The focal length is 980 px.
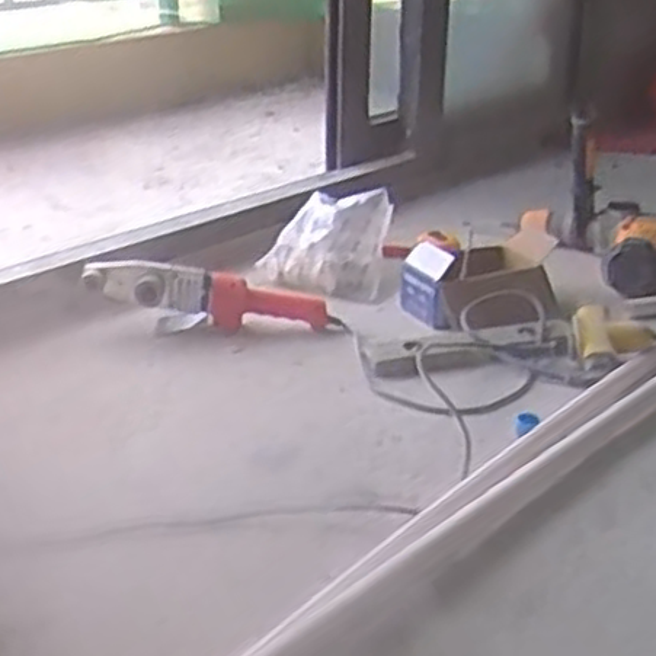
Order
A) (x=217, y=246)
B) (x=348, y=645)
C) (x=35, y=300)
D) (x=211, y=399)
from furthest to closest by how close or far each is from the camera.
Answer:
(x=217, y=246), (x=35, y=300), (x=211, y=399), (x=348, y=645)

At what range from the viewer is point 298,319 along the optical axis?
1357 mm

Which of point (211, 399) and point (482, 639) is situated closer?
point (482, 639)

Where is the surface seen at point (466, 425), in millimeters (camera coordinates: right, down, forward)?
(152, 108, 1094)

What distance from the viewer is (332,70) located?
1807 millimetres

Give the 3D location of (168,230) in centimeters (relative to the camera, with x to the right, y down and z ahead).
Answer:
(-26.4, -16.1, 160.3)

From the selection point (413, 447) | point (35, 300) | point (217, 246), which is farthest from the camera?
point (217, 246)

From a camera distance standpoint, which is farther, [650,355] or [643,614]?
[650,355]

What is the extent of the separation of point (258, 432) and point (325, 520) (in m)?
0.224

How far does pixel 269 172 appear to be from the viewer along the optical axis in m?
2.267

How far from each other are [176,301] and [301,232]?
0.278 meters

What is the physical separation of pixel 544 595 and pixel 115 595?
0.416 m

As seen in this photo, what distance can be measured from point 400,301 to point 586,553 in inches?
23.73

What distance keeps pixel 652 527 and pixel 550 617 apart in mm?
191

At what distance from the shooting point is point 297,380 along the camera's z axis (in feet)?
4.096

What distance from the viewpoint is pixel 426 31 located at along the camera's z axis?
1.878m

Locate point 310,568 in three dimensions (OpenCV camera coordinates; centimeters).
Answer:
(-1.6, 21.8, 89.2)

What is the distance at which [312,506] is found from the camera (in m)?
1.001

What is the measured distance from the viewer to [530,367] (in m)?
1.284

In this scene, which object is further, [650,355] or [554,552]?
[650,355]

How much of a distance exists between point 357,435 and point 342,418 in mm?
47

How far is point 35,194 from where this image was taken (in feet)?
7.068

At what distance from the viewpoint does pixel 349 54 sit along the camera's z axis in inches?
72.00
